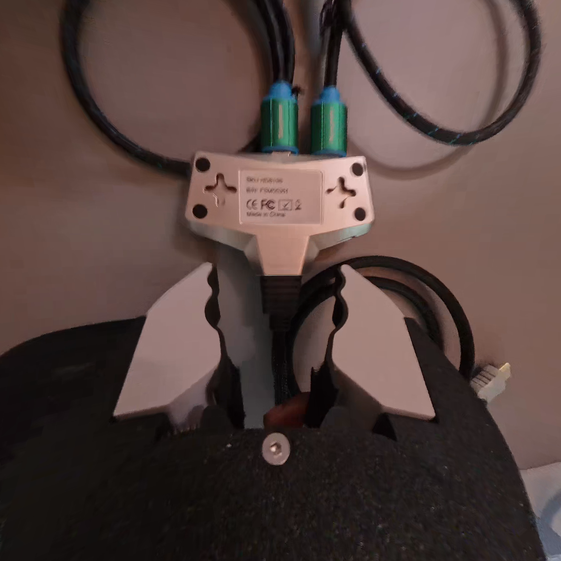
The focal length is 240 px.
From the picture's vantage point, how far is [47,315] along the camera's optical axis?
0.443 ft

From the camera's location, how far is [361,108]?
0.477 ft

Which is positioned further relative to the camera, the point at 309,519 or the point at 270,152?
the point at 270,152

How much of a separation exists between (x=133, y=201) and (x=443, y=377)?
163 millimetres

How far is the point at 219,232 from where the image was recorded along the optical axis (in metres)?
0.12

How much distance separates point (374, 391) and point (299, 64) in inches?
6.74

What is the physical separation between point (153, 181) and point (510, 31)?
0.777 feet

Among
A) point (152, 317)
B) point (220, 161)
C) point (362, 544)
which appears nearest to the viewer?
point (362, 544)

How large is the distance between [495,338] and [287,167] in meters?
0.19

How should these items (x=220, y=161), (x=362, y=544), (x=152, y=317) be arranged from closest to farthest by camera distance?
(x=362, y=544)
(x=152, y=317)
(x=220, y=161)

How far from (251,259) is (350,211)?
55mm

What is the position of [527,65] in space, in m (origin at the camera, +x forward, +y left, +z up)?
(0.146, -0.149, 0.130)

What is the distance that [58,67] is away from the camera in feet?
0.41

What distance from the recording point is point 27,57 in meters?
0.12

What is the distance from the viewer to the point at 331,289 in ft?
0.49

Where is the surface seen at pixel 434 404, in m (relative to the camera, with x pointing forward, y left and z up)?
(0.062, -0.040, -0.032)

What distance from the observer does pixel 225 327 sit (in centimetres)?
14.9

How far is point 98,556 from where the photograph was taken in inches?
1.45

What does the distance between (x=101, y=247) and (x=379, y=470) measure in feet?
0.52

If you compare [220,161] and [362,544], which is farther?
[220,161]

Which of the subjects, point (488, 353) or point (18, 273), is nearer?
point (18, 273)

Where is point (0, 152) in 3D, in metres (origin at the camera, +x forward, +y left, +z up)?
(0.125, 0.145, 0.066)

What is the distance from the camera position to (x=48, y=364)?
4.84 inches
